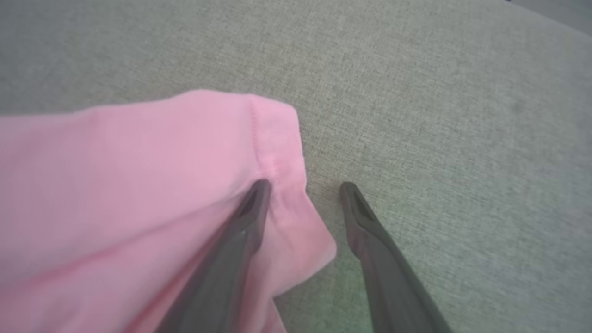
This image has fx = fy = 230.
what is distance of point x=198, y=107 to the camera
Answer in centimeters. About 10.9 cm from the camera.
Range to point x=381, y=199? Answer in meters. I'd say 0.103 m.
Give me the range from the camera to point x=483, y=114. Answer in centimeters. About 11.6 cm from the camera.
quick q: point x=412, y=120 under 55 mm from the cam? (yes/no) no
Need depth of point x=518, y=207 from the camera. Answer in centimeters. Maybe 10.4 cm.
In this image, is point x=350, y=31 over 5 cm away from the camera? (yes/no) yes
